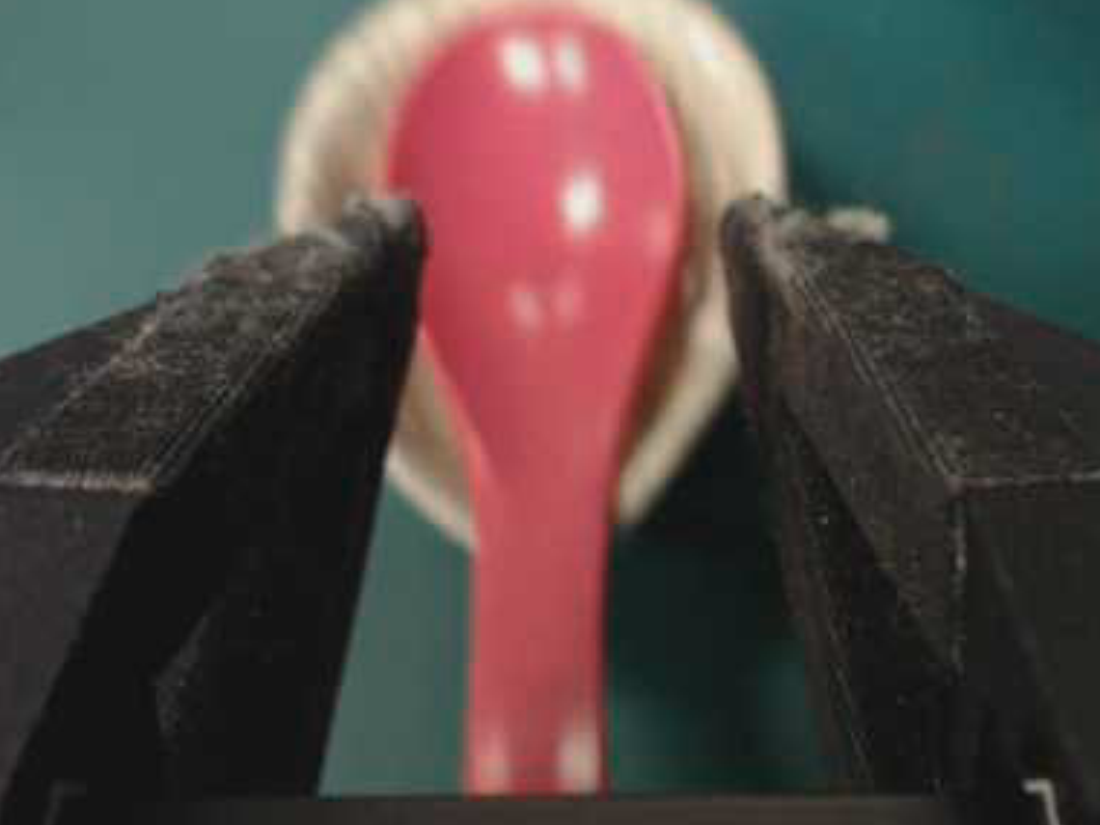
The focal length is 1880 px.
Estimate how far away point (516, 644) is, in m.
0.183
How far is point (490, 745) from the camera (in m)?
0.177
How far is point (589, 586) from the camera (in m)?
0.186
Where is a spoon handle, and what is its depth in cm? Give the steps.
Pixel: (539, 574)
Opposite edges: (471, 634), (602, 635)
Span in the image = √((602 − 471)² + (635 − 634)²) = 131 px
Real span ≈ 1.3 cm
Distance = focal length × real span ÷ span in the image = 1880 × 1.3 ÷ 131 = 18.7 cm
